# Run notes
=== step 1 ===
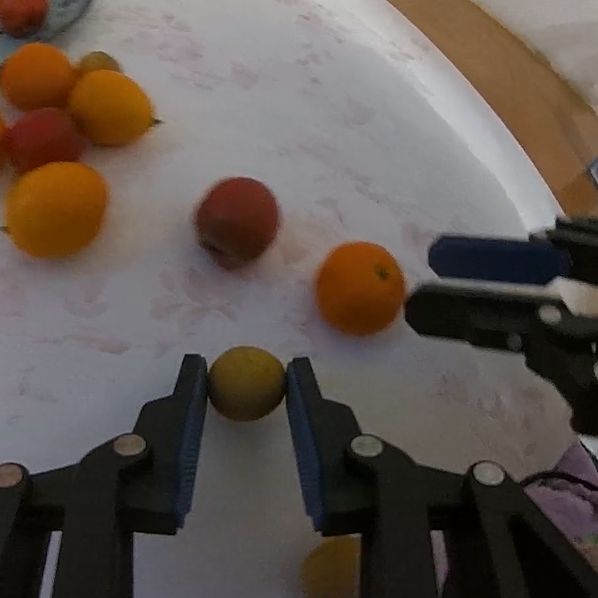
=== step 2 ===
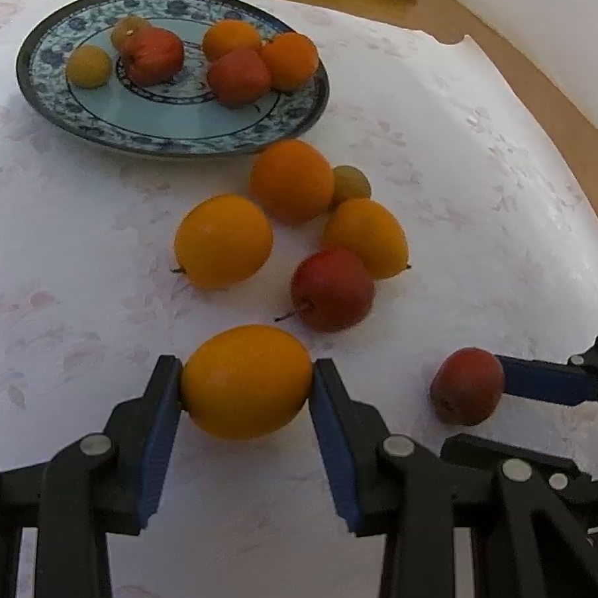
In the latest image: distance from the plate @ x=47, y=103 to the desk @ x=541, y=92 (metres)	0.598
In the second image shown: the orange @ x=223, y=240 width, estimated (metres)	0.036
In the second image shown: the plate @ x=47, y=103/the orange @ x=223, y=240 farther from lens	plate
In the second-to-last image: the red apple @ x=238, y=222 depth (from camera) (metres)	0.137
